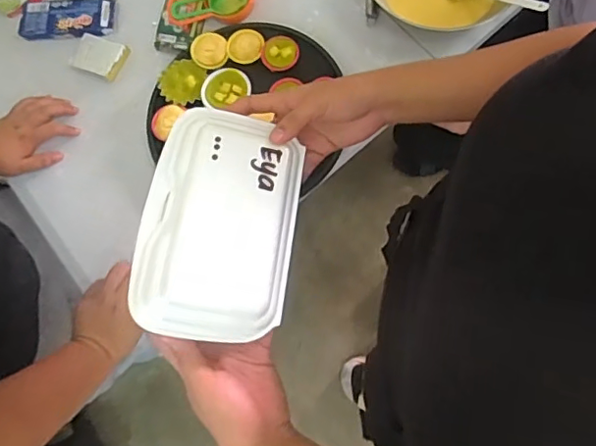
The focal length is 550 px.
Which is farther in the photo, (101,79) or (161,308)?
(101,79)

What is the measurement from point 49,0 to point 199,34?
9.56 inches

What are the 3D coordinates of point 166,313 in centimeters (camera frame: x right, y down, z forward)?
(-9.2, 6.0, 42.4)

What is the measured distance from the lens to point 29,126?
781 mm

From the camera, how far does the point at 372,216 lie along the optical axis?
130.4 cm

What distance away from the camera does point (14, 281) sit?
709 mm

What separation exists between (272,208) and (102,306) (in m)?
0.380

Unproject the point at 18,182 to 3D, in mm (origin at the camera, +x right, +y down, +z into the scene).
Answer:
(-381, -64, 797)

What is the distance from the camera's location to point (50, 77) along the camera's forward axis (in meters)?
0.813

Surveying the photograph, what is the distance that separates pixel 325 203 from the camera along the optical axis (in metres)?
1.352

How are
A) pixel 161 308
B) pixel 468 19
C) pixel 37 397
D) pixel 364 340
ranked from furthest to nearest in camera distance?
1. pixel 364 340
2. pixel 468 19
3. pixel 37 397
4. pixel 161 308

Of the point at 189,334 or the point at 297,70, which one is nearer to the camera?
the point at 189,334

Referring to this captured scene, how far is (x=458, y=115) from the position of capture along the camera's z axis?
47.7cm

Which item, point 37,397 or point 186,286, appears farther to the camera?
point 37,397

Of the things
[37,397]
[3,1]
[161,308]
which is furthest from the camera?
[3,1]

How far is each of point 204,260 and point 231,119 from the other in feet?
0.402

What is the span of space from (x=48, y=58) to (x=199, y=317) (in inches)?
22.62

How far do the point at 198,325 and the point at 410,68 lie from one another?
277 mm

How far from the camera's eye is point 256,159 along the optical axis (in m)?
0.456

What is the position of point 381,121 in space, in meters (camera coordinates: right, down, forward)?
(0.077, -0.095, 0.486)

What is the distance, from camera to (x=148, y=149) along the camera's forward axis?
0.784 m

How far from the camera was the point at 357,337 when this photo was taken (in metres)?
1.371

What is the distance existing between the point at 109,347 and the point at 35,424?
4.43 inches
